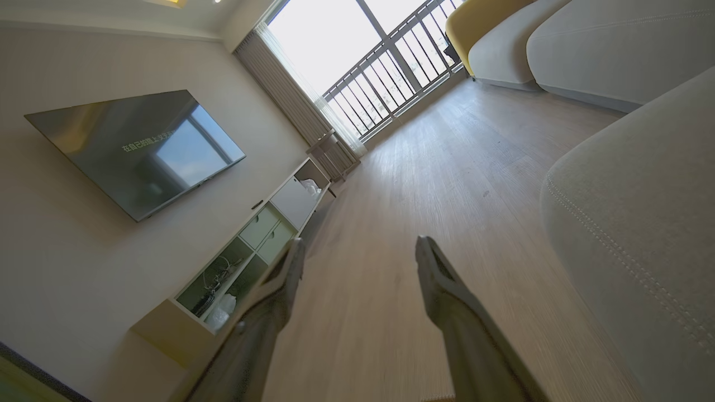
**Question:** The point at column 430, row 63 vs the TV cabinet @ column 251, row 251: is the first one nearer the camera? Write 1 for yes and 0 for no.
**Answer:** 0

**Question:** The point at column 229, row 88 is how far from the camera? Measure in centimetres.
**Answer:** Roughly 292.2cm

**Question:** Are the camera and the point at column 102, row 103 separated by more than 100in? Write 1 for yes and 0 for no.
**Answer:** 0

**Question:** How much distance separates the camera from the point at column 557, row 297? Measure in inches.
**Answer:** Roughly 24.5in

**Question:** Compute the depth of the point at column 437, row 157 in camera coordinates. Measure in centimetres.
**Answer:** Roughly 181.1cm

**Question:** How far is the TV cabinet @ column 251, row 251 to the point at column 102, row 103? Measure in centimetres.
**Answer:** Roughly 130.4cm

